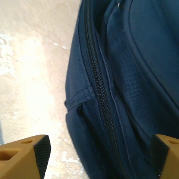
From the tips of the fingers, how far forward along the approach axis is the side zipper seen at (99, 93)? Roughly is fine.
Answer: 3 centimetres.
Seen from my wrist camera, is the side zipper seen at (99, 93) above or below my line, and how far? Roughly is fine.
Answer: 2 centimetres up.
